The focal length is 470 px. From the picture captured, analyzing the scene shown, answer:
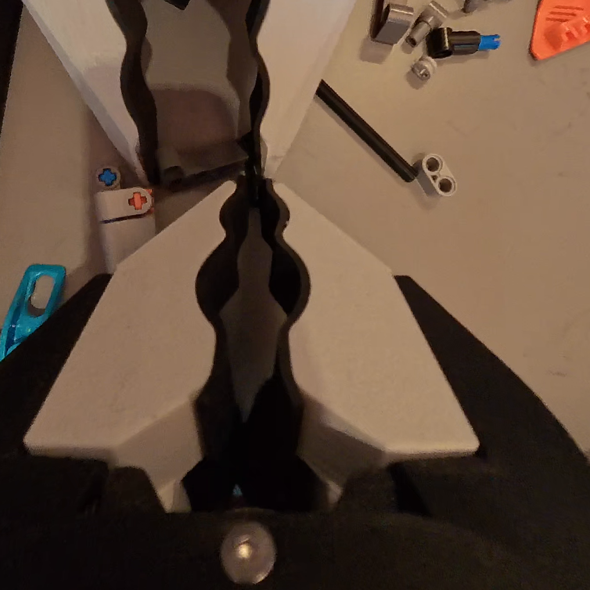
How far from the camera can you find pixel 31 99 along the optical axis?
13.6cm

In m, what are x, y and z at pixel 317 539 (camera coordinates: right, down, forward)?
(0.002, 0.025, 0.055)

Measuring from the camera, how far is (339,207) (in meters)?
0.157

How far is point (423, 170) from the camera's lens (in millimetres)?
155

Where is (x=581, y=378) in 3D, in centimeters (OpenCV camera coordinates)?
(9.6, 2.5, 17.5)

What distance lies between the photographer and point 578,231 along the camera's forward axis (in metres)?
0.173

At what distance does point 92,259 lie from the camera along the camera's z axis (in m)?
0.143

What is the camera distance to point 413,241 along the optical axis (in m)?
0.162

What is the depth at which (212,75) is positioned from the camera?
147 millimetres

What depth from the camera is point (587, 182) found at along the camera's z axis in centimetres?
17.2

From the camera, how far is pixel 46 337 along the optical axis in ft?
0.256
